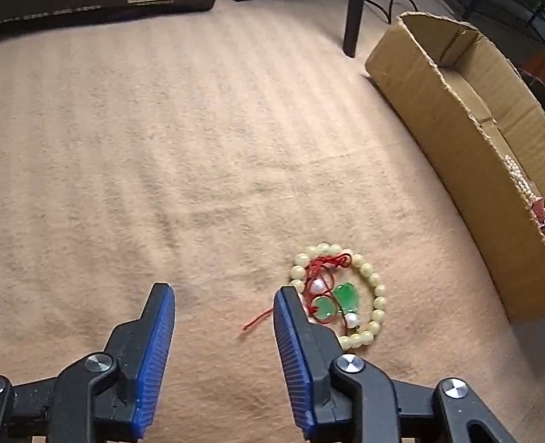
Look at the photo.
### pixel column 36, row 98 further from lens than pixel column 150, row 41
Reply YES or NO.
NO.

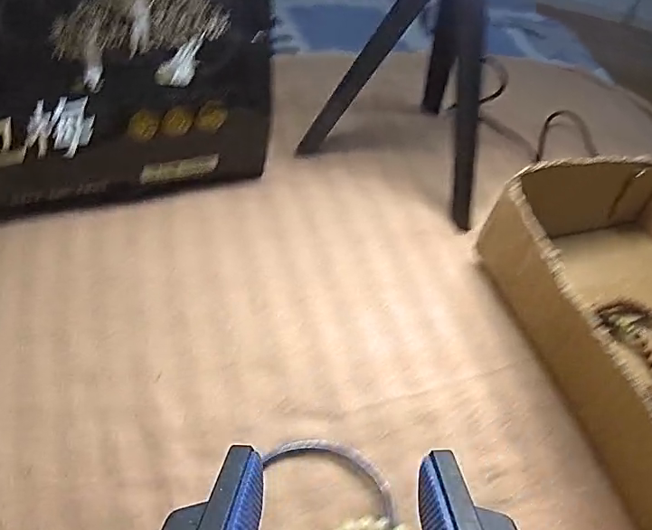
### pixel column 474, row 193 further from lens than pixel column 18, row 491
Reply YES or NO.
YES.

